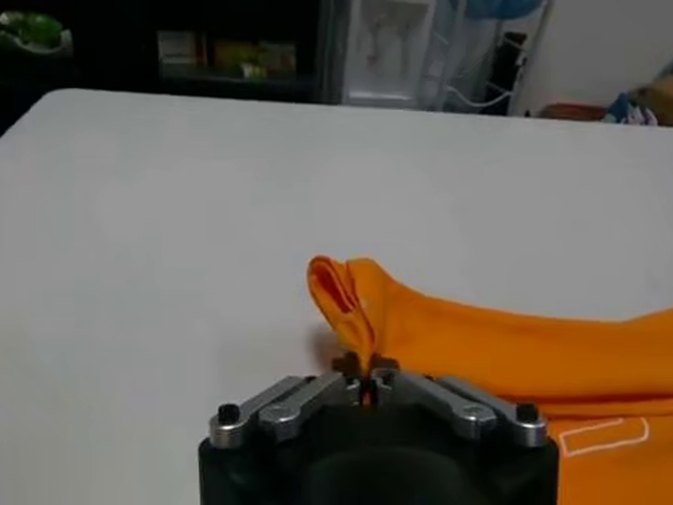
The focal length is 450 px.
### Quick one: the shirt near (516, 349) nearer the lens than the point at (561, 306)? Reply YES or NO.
YES

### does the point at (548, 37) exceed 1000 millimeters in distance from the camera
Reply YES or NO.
YES

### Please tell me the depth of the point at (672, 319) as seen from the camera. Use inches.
13.2 inches from the camera.

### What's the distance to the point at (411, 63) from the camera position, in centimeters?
164.8 centimeters or so.

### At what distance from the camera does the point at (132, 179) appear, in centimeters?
Estimated at 42.7 centimeters.

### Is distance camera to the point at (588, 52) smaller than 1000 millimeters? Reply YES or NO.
NO

